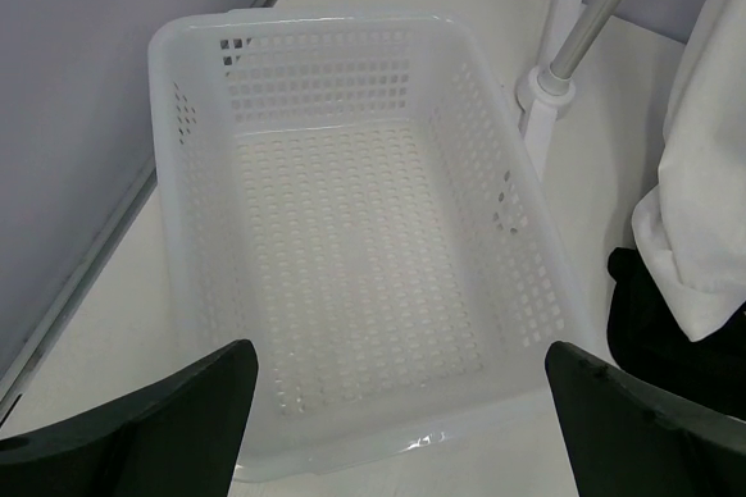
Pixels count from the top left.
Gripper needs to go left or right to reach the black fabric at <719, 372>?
right
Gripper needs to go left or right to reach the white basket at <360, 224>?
left
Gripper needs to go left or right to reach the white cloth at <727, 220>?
right
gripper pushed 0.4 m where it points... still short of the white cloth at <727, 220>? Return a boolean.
false
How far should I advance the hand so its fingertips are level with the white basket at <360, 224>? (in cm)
Around 25.9 cm forward.
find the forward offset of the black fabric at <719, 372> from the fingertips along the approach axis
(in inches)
That'd be 5.6 in.
